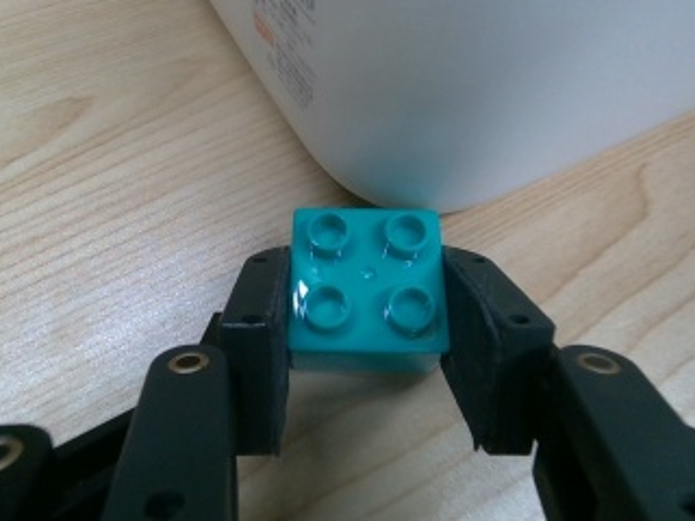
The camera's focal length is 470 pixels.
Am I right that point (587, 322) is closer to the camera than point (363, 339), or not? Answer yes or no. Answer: No.
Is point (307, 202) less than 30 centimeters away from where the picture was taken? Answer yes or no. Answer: Yes.
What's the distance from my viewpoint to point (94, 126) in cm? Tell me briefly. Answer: The distance from the camera to point (94, 126) is 12.7 centimeters.
